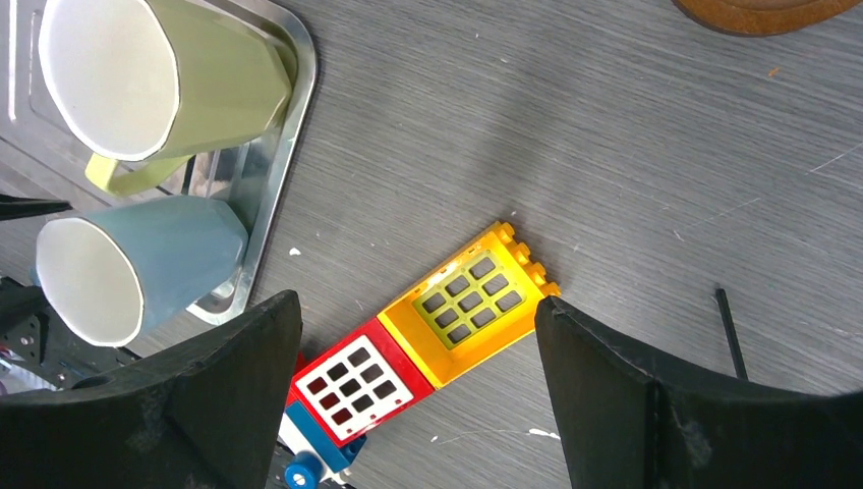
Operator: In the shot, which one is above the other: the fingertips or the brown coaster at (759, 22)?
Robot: the brown coaster at (759, 22)
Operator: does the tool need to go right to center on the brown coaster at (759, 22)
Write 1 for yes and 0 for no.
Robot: 1
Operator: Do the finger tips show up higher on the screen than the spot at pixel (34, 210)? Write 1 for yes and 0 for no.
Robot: 0
